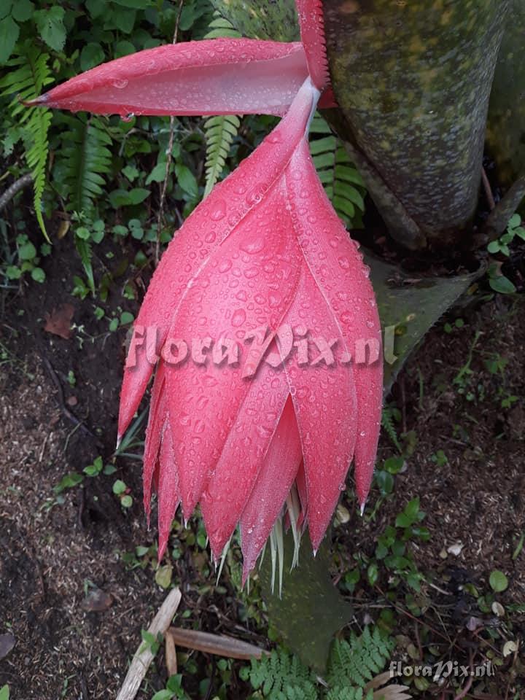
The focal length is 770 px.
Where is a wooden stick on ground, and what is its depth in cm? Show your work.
Location: (215, 644)
Edge pixels: (168, 633), (266, 654)
Apparent size = √((266 - 168)² + (654 - 633)²) = 100 px
Actual size ≈ 7.5 cm
Distance from the camera = focal length · actual size / apparent size = 770 · 7.5 / 100 = 57.8 cm
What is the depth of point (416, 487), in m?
0.578
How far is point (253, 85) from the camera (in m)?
0.362
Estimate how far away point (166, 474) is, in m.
0.354
